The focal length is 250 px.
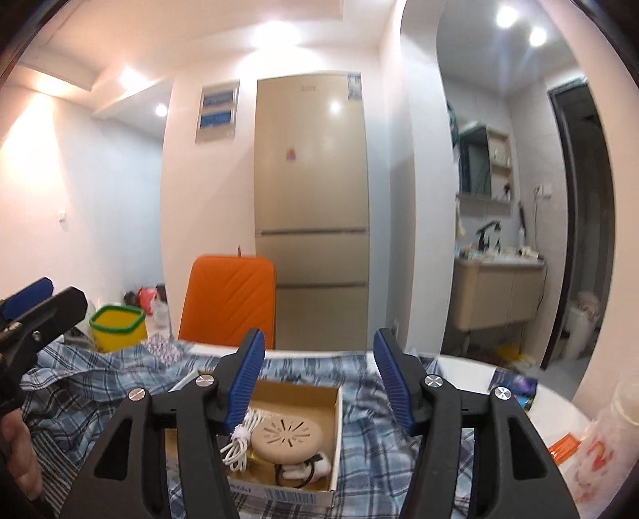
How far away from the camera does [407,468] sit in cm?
19.9

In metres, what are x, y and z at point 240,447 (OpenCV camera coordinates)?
(-0.083, 0.187, 0.198)

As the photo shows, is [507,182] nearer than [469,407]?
No

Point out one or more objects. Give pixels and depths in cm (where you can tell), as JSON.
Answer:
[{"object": "orange packet", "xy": [563, 443]}, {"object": "white table", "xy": [471, 371], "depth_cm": 37.9}, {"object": "blue box", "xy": [515, 383], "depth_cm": 28.8}]

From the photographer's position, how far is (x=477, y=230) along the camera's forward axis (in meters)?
1.538

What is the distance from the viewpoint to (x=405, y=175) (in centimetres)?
122.1

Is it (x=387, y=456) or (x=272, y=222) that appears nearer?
(x=387, y=456)

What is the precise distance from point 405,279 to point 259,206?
0.852 meters

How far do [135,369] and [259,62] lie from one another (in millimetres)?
2026

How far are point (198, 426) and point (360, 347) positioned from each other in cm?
119.7

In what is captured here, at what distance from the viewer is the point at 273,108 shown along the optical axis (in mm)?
962

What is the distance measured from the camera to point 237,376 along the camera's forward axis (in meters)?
0.080

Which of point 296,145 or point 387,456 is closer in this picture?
point 387,456

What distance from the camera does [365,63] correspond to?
1.338 meters

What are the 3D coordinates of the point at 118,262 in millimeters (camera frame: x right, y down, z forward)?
(-2407, -78, 2202)

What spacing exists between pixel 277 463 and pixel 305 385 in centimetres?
14.6

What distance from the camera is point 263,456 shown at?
195 mm

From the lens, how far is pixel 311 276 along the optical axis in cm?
110.6
